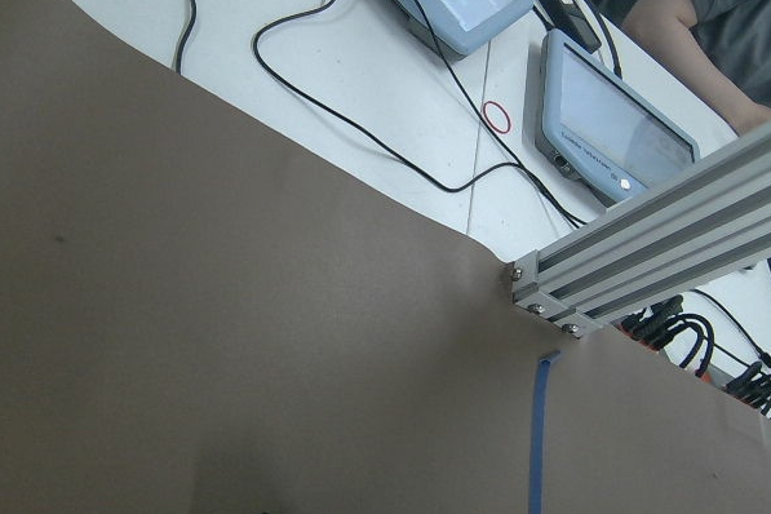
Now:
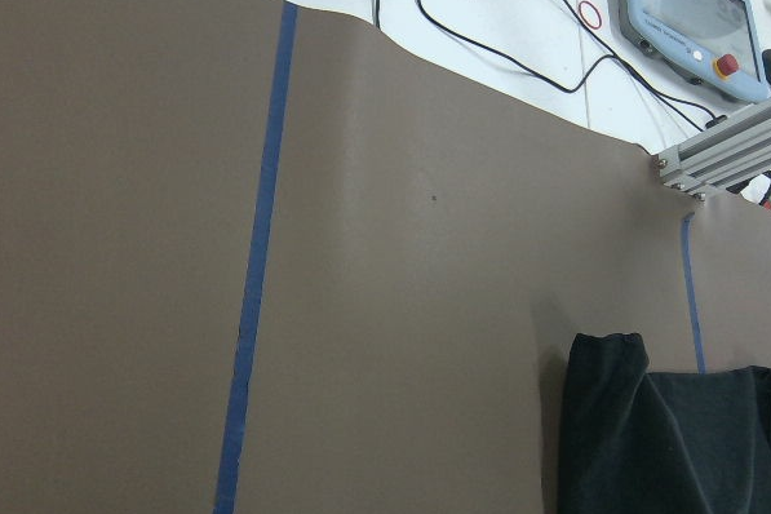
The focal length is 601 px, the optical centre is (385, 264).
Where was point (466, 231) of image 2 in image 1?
[108, 305]
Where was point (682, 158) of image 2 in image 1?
[541, 268]
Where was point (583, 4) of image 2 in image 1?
[489, 104]
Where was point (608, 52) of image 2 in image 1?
[513, 160]
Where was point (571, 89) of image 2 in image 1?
[452, 188]
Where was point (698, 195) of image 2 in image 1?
[568, 328]
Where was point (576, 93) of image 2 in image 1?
[458, 194]
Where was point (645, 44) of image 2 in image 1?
[561, 161]
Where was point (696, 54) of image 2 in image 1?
[624, 183]
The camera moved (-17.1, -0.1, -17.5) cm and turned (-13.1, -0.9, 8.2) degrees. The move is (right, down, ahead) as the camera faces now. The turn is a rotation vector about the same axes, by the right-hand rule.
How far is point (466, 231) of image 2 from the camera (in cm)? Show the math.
In image 1: (108, 305)
Lens distortion: small
With the camera's turn undone = (108, 305) rotated by (13.1, 0.9, -8.2) degrees = (117, 206)
Disparity in x = 117 − 466 = -349 px
Pixels from centre = 117 − 385 = -268 px
Depth = (focal length × move right − pixels from centre × move ahead) ÷ disparity = (601 × (-17.1) − (-268) × (-17.5)) ÷ (-349) = (-10277.1 − 4690) ÷ (-349) = -14967.1 ÷ (-349) = 42.9 cm
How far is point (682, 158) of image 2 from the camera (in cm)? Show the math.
In image 1: (541, 268)
Lens distortion: small
With the camera's turn undone = (541, 268) rotated by (13.1, 0.9, -8.2) degrees = (545, 104)
Disparity in x = 545 − 682 = -137 px
Pixels from centre = 545 − 385 = 160 px
Depth = (focal length × move right − pixels from centre × move ahead) ÷ disparity = (601 × (-17.1) − 160 × (-17.5)) ÷ (-137) = (-10277.1 − (-2800)) ÷ (-137) = -7477.1 ÷ (-137) = 54.6 cm
